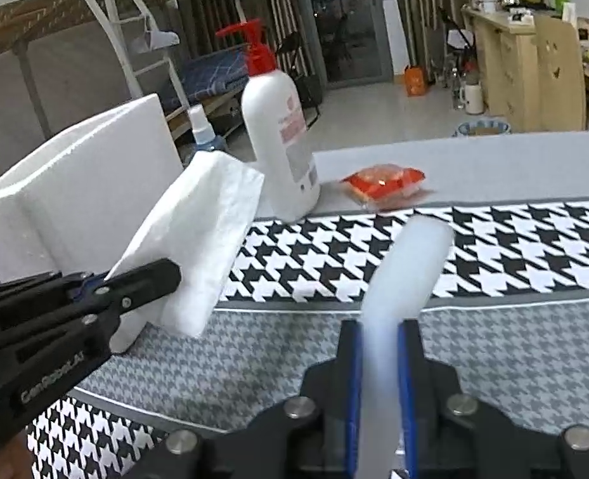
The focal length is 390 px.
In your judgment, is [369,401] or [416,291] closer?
[369,401]

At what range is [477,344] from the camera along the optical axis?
0.212m

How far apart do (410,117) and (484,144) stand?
8.013ft

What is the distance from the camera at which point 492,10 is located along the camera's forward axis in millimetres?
1998

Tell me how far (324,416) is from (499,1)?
2934mm

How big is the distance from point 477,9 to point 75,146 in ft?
9.455

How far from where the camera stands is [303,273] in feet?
1.054

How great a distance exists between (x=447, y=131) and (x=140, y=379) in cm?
244.7

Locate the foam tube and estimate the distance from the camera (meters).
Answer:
[410, 282], 0.132 meters

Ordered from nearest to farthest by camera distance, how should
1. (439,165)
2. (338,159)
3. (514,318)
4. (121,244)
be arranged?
(514,318), (121,244), (439,165), (338,159)

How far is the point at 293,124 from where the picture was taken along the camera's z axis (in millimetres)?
359

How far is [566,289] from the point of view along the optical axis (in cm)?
21.8

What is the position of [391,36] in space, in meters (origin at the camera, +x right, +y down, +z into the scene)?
(0.862, -1.978, 3.326)

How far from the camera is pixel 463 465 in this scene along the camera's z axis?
0.058m

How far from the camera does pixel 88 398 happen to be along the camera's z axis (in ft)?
0.883

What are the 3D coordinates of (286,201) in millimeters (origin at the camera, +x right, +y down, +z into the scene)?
(-8, -37, 379)

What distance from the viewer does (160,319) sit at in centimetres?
19.9
